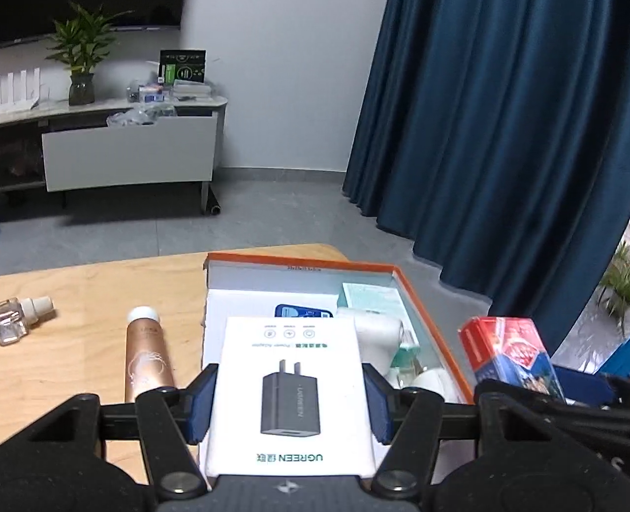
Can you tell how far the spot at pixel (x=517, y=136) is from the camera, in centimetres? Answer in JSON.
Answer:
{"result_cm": 99.8}
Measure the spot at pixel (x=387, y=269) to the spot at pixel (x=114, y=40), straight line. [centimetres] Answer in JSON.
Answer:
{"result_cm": 144.3}
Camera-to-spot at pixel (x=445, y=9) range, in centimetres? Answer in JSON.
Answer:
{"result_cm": 113.5}
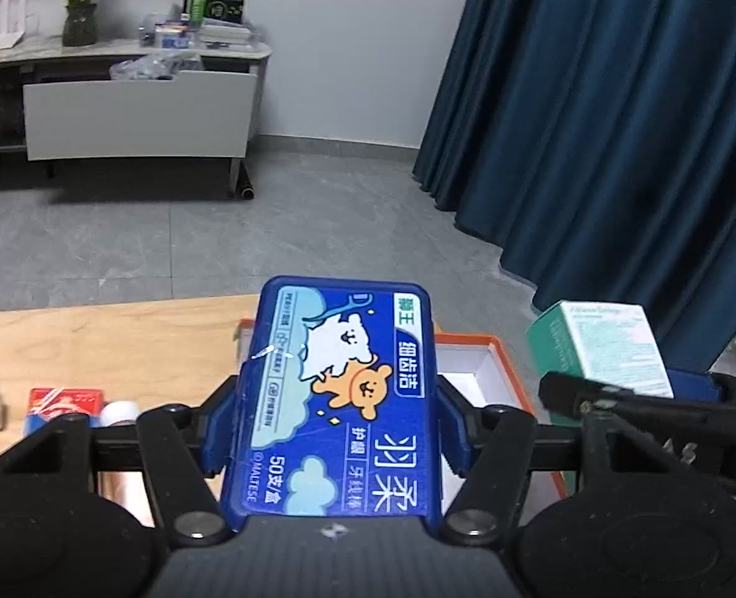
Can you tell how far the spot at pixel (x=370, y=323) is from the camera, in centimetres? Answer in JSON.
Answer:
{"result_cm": 14.8}
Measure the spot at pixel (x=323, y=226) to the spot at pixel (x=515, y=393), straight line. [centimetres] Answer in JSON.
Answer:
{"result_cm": 107.1}
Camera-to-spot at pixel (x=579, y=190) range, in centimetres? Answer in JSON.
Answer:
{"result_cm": 116.0}
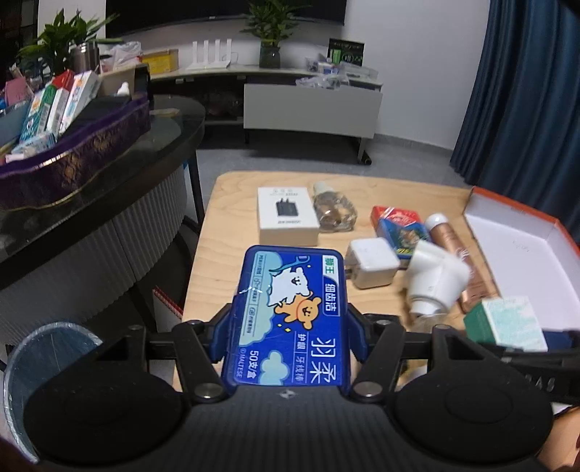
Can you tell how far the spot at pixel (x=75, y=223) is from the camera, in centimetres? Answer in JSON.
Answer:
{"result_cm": 20.6}
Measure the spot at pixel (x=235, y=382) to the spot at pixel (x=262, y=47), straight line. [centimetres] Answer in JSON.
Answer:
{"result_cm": 142.8}
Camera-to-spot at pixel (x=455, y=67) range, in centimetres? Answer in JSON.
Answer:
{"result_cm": 119.5}
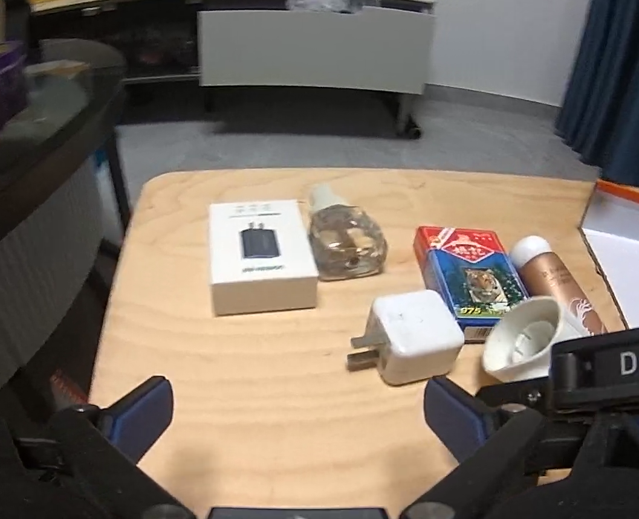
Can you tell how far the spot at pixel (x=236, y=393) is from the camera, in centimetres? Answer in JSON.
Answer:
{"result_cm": 21.3}
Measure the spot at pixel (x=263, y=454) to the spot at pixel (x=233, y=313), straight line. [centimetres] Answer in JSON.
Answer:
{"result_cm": 8.7}
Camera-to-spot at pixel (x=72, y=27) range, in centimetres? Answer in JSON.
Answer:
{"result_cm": 103.9}
